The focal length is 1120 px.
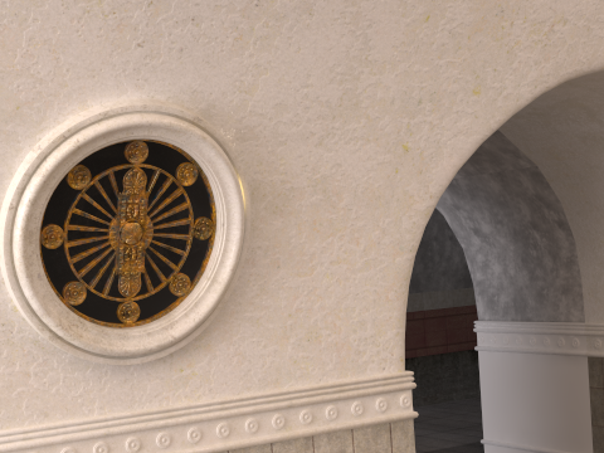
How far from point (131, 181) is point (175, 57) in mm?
591

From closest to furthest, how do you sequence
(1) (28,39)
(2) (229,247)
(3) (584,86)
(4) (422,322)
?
1. (1) (28,39)
2. (2) (229,247)
3. (3) (584,86)
4. (4) (422,322)

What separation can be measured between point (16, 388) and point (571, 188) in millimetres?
4844

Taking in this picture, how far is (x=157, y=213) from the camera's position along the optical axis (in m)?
5.63

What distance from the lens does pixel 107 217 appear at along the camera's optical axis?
5.60 m

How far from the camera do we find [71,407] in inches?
201

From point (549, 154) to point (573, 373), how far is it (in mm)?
1795

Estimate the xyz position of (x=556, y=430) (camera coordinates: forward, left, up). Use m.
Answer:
(8.93, -2.06, -1.65)

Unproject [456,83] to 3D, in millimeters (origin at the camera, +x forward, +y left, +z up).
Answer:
(5822, -795, 733)

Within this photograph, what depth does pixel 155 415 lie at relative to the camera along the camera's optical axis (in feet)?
17.4

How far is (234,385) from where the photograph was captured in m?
5.54

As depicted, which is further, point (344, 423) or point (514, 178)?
point (514, 178)

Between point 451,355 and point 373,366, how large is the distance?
11.0 m

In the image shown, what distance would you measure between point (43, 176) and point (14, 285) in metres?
0.50

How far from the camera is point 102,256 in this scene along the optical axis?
5082 millimetres

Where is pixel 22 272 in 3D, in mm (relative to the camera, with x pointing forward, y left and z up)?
(4819, 1210, -200)

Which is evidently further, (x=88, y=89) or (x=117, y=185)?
(x=117, y=185)

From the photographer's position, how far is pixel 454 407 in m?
13.0

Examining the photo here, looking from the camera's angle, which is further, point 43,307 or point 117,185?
point 117,185

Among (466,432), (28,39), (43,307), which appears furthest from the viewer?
(466,432)

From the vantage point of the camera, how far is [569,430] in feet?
28.9

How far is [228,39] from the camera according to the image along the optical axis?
501 cm

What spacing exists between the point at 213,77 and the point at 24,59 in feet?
2.88
